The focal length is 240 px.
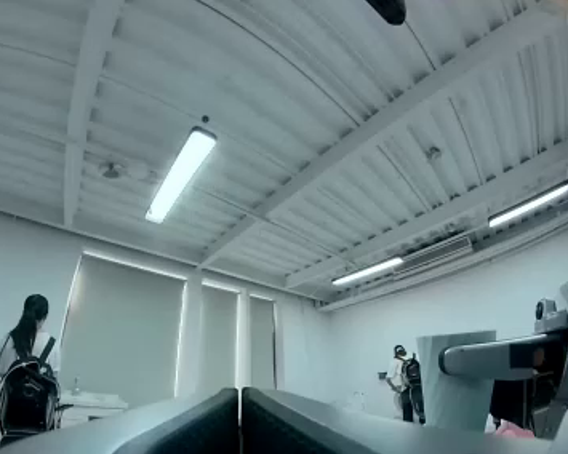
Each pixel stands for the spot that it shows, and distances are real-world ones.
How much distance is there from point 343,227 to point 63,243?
464.7cm

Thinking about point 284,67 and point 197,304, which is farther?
point 197,304

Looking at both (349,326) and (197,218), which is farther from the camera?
(349,326)

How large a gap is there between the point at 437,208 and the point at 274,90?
10.326ft

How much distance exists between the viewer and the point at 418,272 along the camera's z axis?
16.171 feet

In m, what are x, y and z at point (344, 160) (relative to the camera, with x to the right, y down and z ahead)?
(0.642, -0.704, 2.583)

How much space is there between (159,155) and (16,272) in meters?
2.84

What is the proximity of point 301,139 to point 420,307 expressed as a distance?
4406 millimetres

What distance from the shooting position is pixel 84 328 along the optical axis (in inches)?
105.84

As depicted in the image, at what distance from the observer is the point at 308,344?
5.47 m

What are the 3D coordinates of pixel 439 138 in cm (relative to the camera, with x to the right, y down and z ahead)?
(183.2, -108.6, 269.2)

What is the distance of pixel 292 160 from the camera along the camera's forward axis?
284.1cm

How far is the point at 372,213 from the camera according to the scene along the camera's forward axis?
151.05 inches

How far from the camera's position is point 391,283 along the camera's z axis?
524.8 cm

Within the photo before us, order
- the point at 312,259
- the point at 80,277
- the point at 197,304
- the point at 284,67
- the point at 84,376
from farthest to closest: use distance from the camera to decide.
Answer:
the point at 312,259 > the point at 197,304 > the point at 80,277 > the point at 84,376 > the point at 284,67

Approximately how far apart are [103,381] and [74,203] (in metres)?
2.74

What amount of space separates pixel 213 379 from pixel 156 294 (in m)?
1.94

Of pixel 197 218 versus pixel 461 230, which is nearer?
pixel 197 218

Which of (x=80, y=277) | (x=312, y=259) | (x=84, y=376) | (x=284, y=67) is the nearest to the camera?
(x=284, y=67)

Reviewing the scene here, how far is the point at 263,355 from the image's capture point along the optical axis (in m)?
4.66

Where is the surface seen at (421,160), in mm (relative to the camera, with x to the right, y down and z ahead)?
(1747, -877, 2983)

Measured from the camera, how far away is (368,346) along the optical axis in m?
5.22

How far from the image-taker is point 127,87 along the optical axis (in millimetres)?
1779
